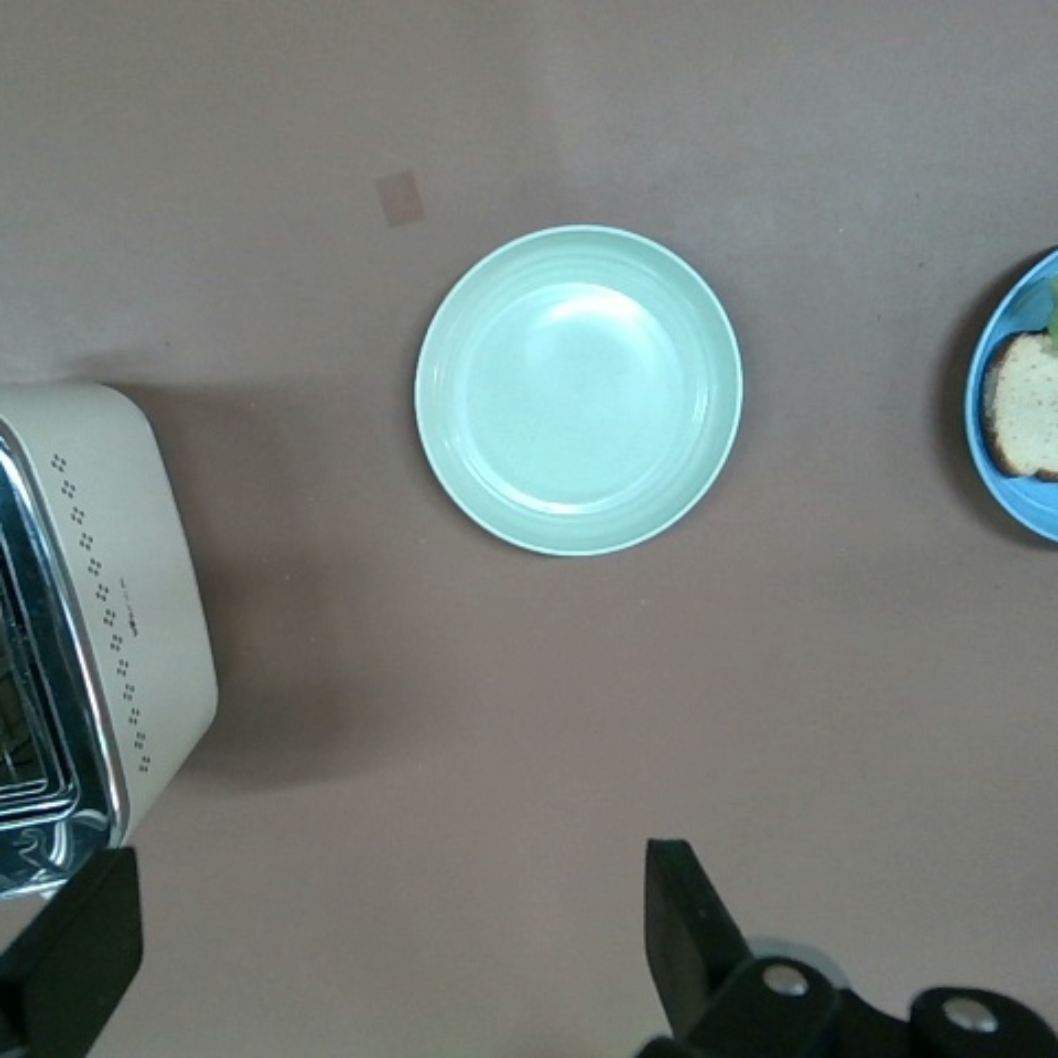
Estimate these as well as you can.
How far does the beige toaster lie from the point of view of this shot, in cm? roughly 43.1 centimeters
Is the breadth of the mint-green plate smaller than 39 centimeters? yep
